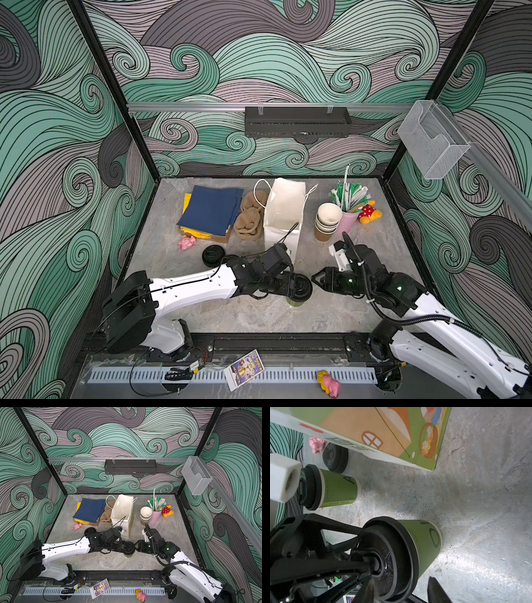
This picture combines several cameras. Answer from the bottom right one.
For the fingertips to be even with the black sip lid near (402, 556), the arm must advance 0.03 meters.
